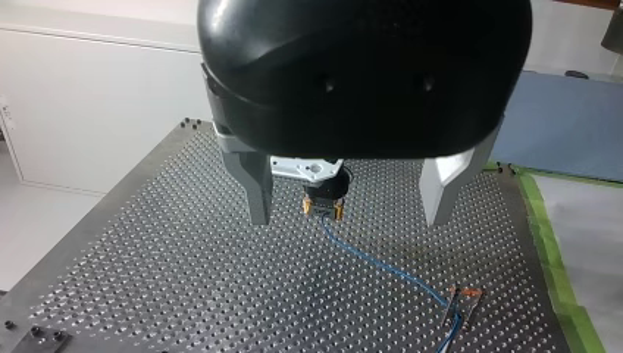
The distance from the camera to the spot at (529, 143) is 114.2 centimeters.
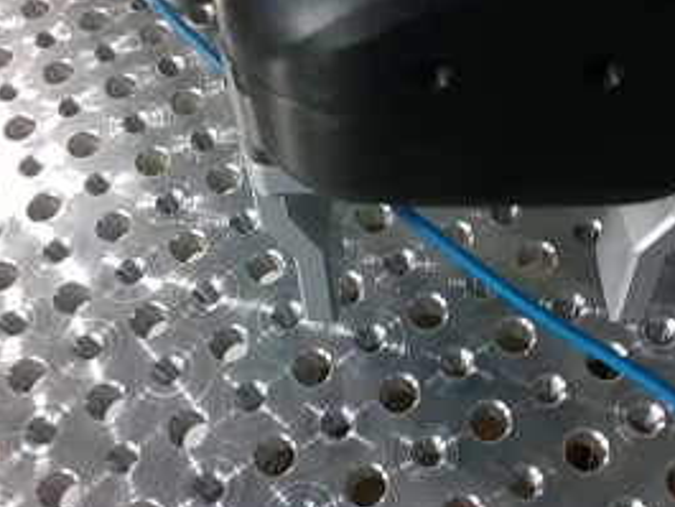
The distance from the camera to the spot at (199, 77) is 21.6 centimeters.
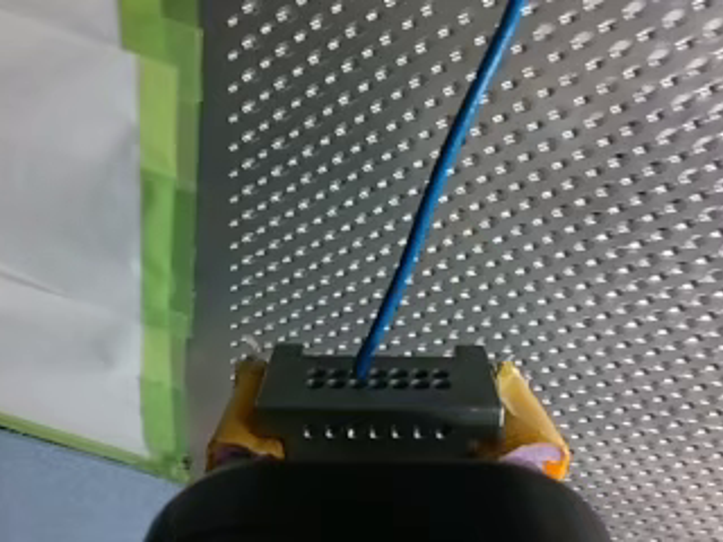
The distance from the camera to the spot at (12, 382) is 67.8 centimeters.
